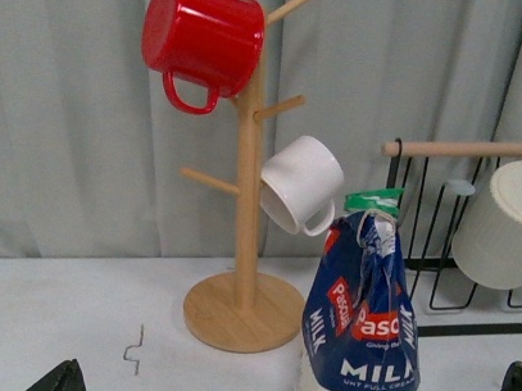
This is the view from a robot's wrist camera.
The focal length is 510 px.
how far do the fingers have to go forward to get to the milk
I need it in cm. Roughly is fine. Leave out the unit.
13
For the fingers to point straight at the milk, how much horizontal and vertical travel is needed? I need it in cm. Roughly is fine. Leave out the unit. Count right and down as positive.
[+6, +12]
